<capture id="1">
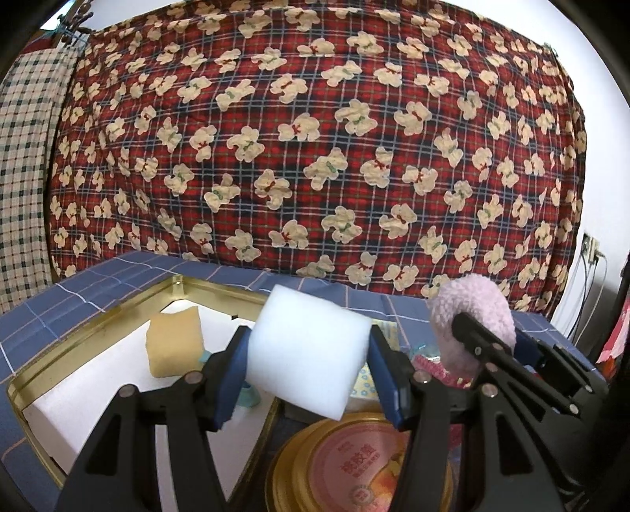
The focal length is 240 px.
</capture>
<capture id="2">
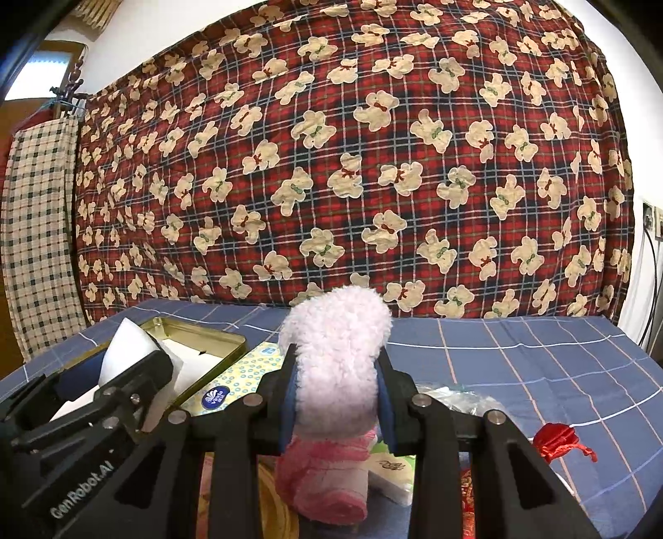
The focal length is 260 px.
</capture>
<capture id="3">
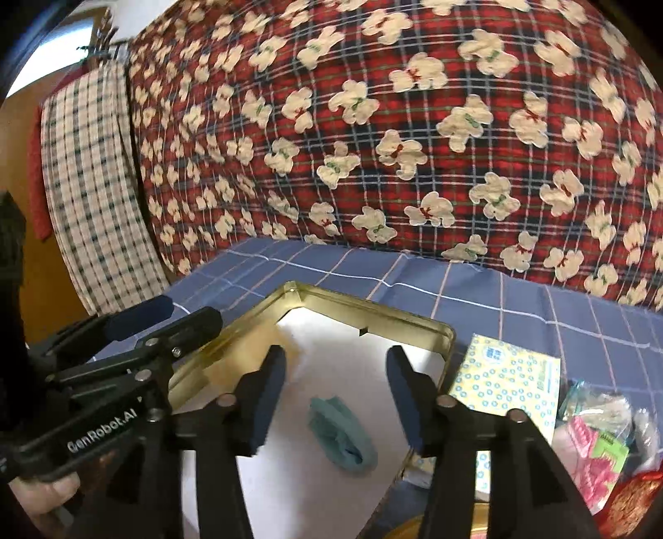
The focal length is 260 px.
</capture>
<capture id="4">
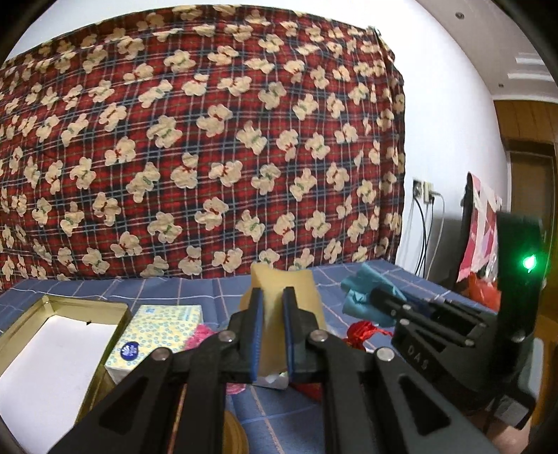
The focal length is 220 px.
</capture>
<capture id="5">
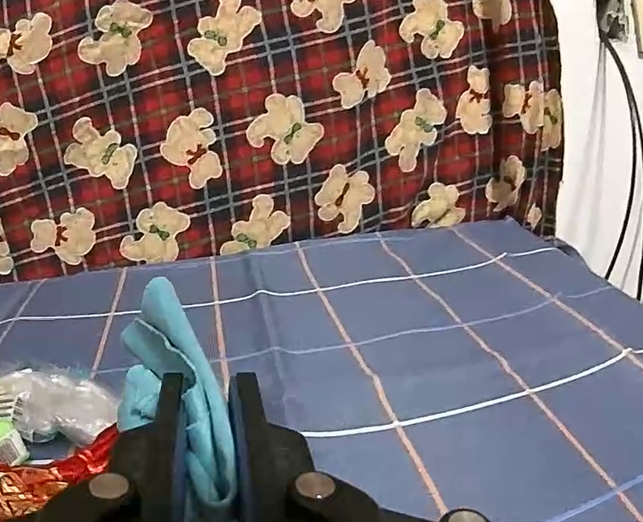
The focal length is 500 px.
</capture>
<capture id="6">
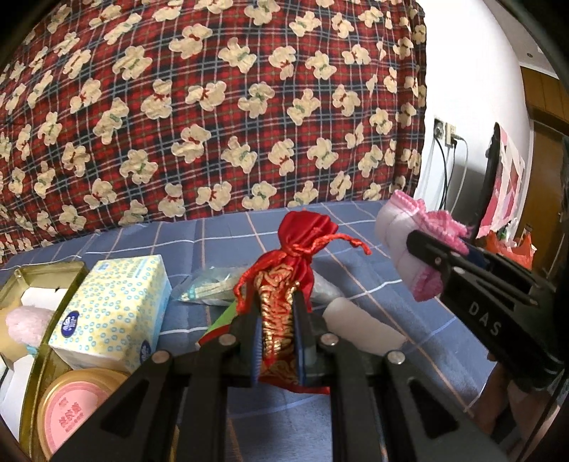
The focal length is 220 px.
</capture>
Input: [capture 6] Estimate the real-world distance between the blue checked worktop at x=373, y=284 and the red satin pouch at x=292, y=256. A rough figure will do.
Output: Around 18 cm.
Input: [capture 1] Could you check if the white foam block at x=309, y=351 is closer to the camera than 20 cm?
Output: yes
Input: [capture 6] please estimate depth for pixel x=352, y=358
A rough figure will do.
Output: Pixel x=352, y=358 sits about 7 cm away.
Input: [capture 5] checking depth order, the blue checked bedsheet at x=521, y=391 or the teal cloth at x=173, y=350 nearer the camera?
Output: The teal cloth is in front.
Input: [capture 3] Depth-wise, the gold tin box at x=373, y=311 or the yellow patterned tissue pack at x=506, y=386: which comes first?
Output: Should be the yellow patterned tissue pack.
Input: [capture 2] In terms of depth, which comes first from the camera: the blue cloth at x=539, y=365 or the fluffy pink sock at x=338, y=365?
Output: The fluffy pink sock, I think.
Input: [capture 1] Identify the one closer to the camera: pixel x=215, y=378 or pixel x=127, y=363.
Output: Pixel x=215, y=378 is closer.
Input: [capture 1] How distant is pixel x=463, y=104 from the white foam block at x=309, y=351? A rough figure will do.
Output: Straight line: 54 cm.
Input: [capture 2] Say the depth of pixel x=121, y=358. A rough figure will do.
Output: Depth: 11 cm.
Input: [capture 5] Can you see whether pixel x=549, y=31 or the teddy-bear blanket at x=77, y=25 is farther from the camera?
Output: My answer is pixel x=549, y=31.
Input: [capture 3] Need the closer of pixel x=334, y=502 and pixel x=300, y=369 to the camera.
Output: Pretty sure it's pixel x=334, y=502.
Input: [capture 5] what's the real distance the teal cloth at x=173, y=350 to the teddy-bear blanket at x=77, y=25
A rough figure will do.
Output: approx 41 cm
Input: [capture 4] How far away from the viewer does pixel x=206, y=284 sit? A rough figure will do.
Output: Its depth is about 44 cm.
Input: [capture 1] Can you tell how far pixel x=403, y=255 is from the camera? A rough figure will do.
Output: Approximately 47 cm.
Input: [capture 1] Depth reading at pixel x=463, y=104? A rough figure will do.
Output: Its depth is about 33 cm.
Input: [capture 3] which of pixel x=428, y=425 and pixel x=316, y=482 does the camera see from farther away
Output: Pixel x=316, y=482 sits farther back.
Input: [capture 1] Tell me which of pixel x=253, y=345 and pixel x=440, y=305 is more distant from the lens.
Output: Pixel x=440, y=305.
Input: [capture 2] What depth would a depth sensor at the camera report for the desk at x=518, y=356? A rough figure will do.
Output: It's about 28 cm away.
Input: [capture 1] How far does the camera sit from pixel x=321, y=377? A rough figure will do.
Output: 10 cm.
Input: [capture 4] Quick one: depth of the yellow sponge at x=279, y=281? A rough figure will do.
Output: 13 cm or so.
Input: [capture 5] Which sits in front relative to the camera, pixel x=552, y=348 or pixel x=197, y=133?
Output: Pixel x=552, y=348 is in front.
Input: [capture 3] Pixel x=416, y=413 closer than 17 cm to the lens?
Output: yes
